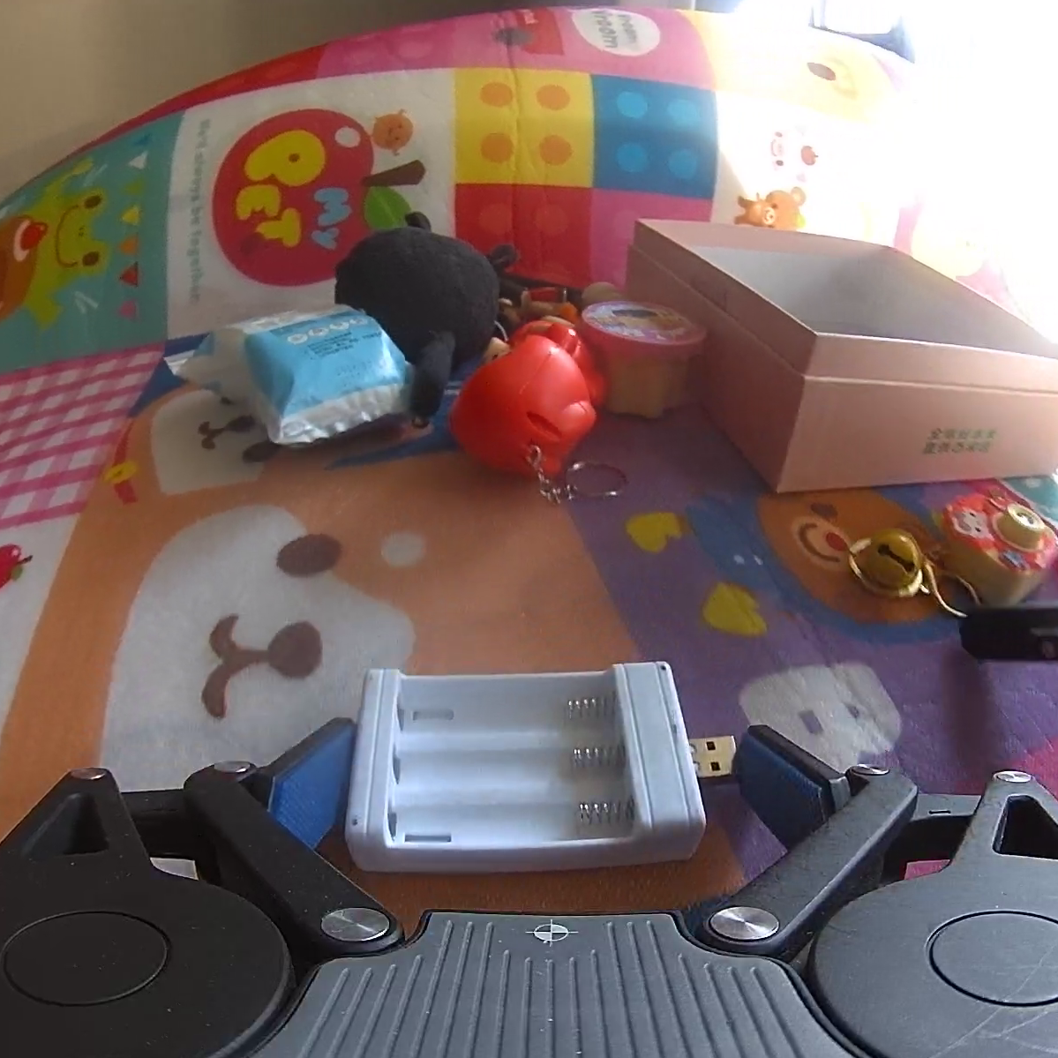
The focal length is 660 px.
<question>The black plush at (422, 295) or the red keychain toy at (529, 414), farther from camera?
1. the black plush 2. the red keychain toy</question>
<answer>1</answer>
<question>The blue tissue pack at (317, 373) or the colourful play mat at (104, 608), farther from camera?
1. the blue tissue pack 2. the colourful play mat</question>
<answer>1</answer>
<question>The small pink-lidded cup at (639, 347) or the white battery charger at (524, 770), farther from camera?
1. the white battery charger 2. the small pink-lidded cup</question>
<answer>2</answer>
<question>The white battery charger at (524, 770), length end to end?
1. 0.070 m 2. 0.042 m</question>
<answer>1</answer>
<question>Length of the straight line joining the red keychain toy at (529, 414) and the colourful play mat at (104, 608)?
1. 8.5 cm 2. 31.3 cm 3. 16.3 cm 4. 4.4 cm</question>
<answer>3</answer>
